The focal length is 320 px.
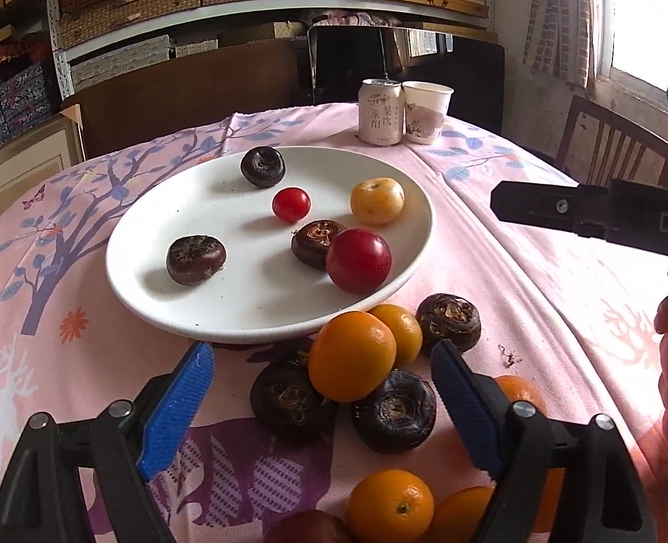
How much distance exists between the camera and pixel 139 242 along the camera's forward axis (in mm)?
228

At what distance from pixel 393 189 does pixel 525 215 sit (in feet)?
0.431

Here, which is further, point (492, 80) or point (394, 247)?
point (492, 80)

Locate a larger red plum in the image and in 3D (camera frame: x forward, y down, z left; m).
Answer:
(358, 261), at (0.174, -0.006, -0.013)

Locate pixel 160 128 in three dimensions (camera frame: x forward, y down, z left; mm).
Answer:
(918, -506, 613)

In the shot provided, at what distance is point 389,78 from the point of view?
1.038 m

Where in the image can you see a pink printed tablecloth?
(506, 243)

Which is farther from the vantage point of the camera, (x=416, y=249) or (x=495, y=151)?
(x=495, y=151)

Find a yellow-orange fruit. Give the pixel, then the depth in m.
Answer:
[378, 200], 0.235 m

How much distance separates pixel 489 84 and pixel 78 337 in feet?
5.345

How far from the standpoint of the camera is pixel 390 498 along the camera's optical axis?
9.2cm

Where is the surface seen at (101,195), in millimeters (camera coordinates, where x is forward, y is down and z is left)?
(333, -100, 312)

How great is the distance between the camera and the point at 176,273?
192mm

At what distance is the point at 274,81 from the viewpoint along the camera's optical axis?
3.216 feet

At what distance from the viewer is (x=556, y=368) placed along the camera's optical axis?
0.159 meters

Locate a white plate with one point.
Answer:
(269,253)

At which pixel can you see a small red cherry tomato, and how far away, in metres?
[291,204], 0.250 metres

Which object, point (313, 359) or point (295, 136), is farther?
point (295, 136)

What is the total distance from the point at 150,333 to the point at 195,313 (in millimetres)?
39

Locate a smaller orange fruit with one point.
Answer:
(398,333)

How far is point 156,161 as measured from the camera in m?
0.401

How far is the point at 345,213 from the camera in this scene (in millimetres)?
276

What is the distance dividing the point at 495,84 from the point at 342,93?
786 millimetres
